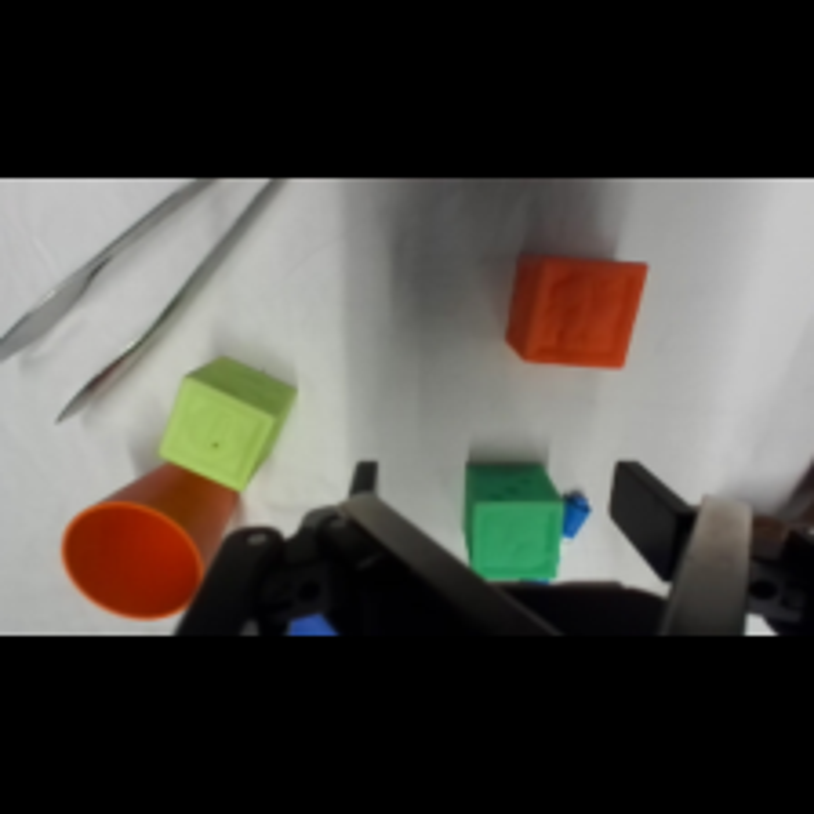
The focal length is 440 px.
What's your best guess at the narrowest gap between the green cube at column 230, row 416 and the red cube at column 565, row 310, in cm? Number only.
13
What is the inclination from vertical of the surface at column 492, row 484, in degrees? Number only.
3
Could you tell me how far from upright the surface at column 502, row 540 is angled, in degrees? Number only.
89
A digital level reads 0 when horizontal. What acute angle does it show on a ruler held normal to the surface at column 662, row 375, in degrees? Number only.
90
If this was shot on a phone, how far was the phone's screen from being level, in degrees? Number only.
17
